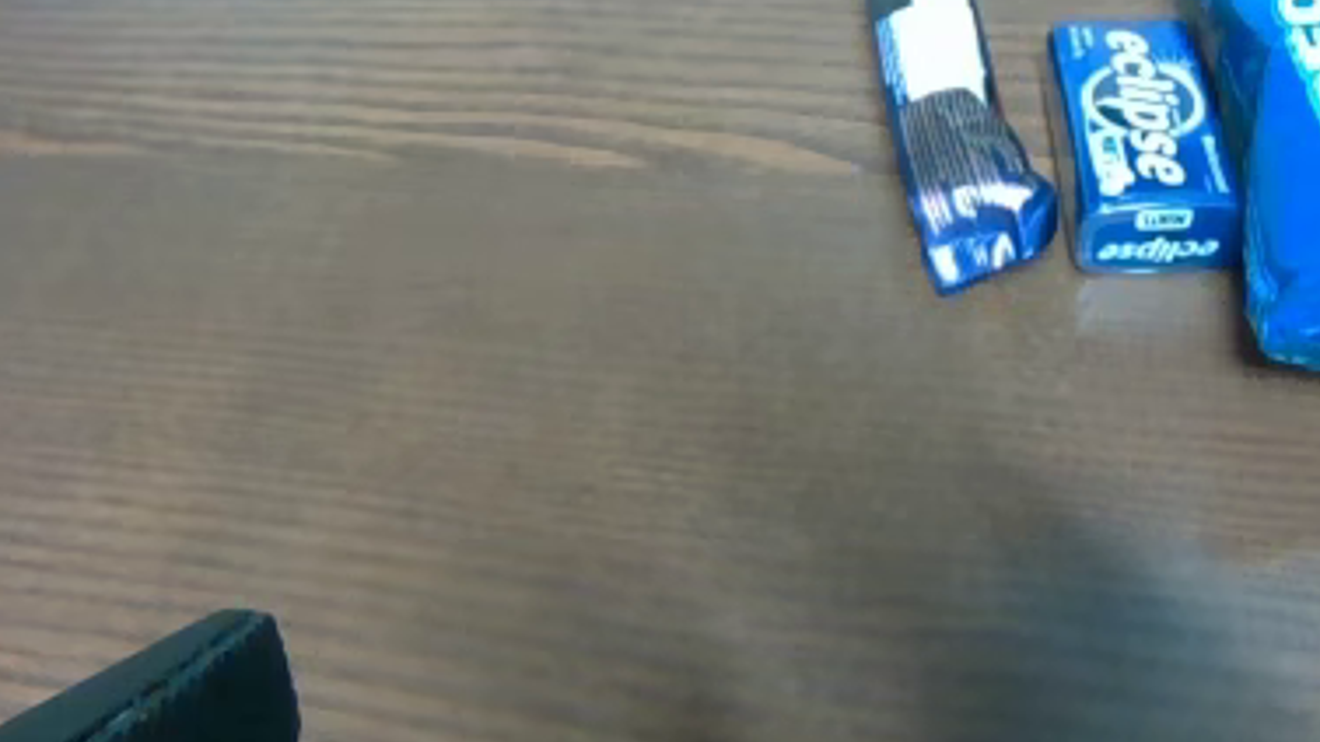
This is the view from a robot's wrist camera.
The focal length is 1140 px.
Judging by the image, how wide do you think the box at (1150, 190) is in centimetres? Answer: 3.9 centimeters
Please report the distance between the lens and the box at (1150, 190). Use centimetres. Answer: 27.1 centimeters
